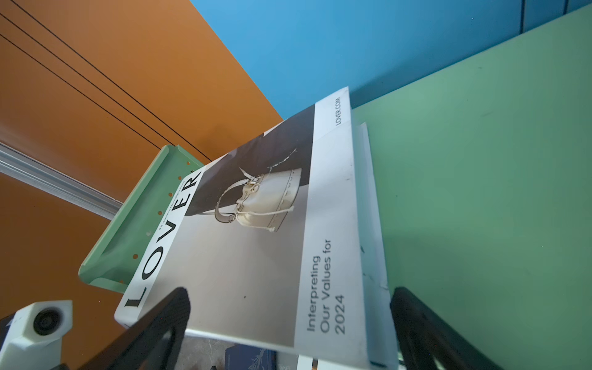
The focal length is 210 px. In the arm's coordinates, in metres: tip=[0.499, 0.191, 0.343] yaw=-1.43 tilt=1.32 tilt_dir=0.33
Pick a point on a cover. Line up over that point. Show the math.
Cover: at (256, 240)
Spot straight below the gripper: (292, 300)
Offset right in the image: about -0.027 m
Offset up in the image: about 0.037 m
Image right, in the arm's axes = (cos(yaw), sin(yaw)) = (cos(-1.43), sin(-1.43)) = (0.140, -0.990)
Image up, in the arm's axes = (-sin(yaw), cos(yaw)) = (0.990, 0.140)
Move = offset right * image right + offset up * image up = -0.027 * (0.140, -0.990) + 0.037 * (0.990, 0.140) = (0.033, 0.032) m
Goal = tip + move = (0.499, 0.191) + (0.033, 0.032) = (0.532, 0.223) m
Distance to move = sqrt(0.033^2 + 0.032^2) = 0.046 m
Lined up before moving (within 0.02 m)? 0.046 >= 0.02, so no
